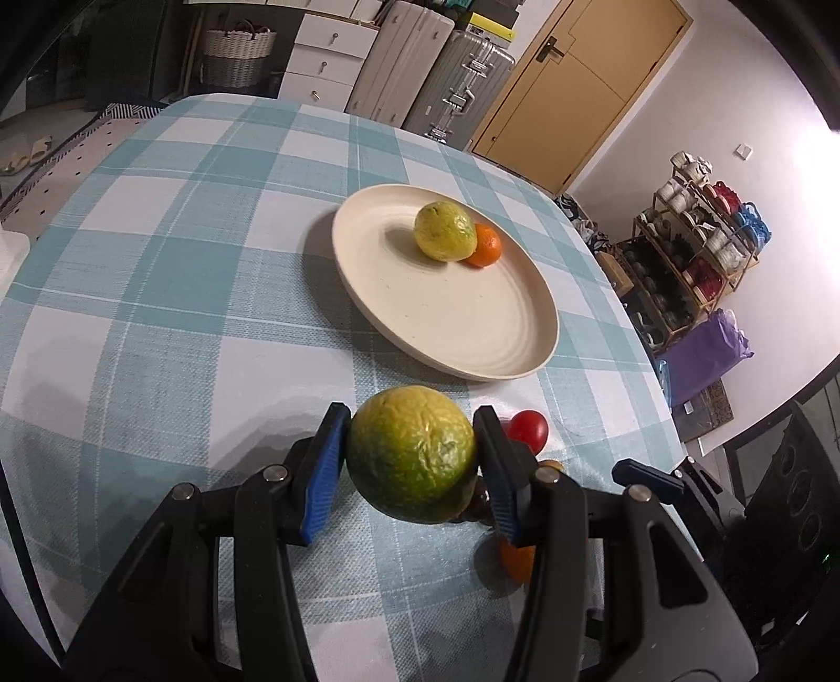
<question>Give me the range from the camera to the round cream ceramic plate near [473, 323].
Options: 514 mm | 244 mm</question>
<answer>244 mm</answer>
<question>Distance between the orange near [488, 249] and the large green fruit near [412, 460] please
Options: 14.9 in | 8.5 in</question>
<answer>8.5 in</answer>
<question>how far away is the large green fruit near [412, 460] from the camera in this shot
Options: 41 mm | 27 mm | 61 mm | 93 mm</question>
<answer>93 mm</answer>
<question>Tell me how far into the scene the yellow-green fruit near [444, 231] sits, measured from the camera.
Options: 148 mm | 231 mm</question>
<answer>231 mm</answer>
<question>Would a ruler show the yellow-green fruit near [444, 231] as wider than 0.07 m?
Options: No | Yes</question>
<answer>No</answer>
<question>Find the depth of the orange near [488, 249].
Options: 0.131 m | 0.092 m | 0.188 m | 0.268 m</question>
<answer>0.268 m</answer>
